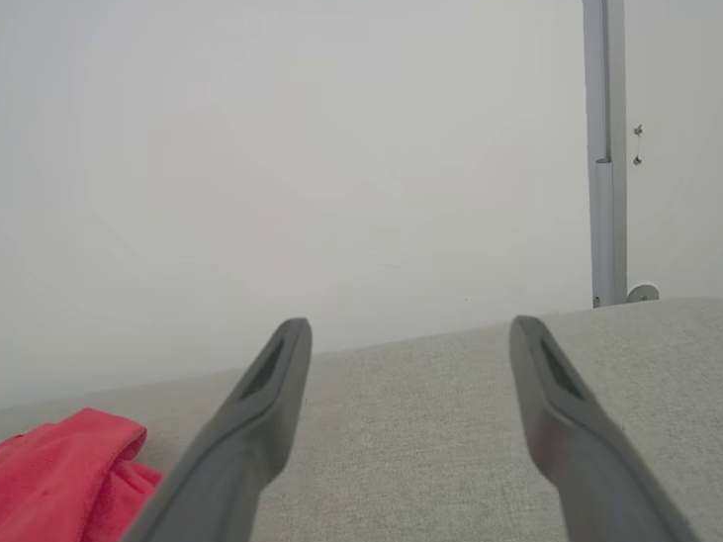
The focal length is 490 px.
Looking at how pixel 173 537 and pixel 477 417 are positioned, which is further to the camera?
pixel 477 417

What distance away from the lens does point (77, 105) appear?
22.00 inches

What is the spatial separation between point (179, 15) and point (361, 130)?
0.225 meters

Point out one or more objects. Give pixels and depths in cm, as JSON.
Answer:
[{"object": "garment", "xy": [36, 506], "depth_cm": 26.7}]

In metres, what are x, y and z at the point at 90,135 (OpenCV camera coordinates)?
(-0.307, -0.155, 0.571)

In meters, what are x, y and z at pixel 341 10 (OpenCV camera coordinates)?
(-0.021, -0.276, 0.509)

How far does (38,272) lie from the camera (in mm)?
638

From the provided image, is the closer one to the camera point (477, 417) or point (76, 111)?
point (477, 417)

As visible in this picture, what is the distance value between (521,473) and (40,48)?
0.623 metres

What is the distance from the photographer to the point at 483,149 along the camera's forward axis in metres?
0.557

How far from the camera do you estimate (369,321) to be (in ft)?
2.127

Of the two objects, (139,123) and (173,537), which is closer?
(173,537)

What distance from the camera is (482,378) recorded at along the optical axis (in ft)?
1.283

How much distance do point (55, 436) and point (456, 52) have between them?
49.4 cm

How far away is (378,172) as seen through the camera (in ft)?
1.882

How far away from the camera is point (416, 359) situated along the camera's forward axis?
1.437 ft

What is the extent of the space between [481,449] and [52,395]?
633 mm

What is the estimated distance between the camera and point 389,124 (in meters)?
0.552
